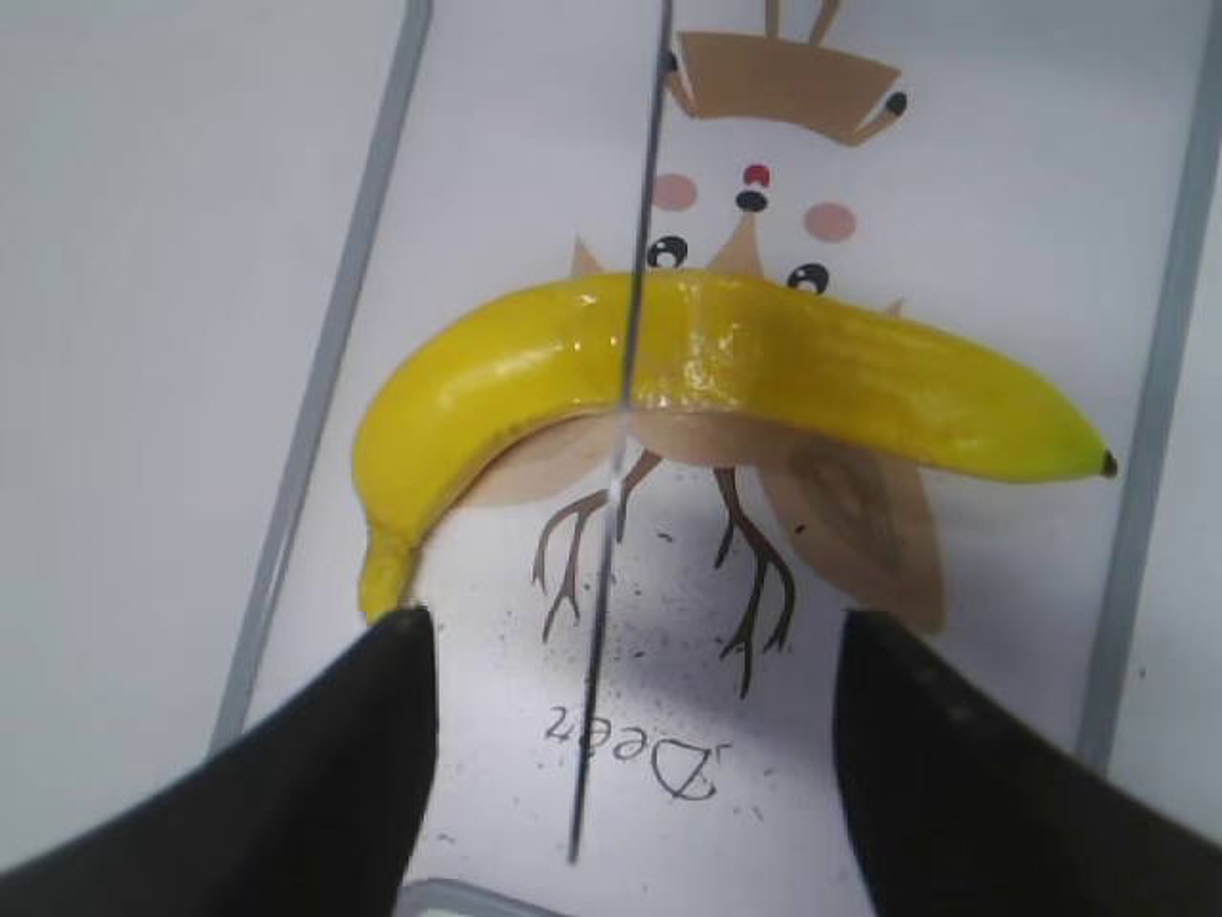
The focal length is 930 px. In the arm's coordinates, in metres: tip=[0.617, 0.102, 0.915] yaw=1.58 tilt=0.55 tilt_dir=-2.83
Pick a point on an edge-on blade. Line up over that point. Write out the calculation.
Edge-on blade: pixel (632, 341)
Going straight down, the gripper lands at: (712, 637)
Offset right in the picture ≈ -0.014 m
Offset up in the picture ≈ 0.069 m
Picture right, in the arm's axes = (cos(yaw), sin(yaw)) = (cos(1.58), sin(1.58)) = (-0.009, 1.000)
Picture up, in the arm's axes = (-sin(yaw), cos(yaw)) = (-1.000, -0.009)
Move = offset right × picture right + offset up × picture up = -0.014 × (-0.009, 1.000) + 0.069 × (-1.000, -0.009) = (-0.069, -0.015) m
New position = tip + move = (0.617, 0.102) + (-0.069, -0.015) = (0.548, 0.087) m
Length of the move = √((-0.069)² + (-0.015)²) = 0.071 m
Lined up to begin with (within 0.02 m)? 0.071 ≥ 0.02, so no
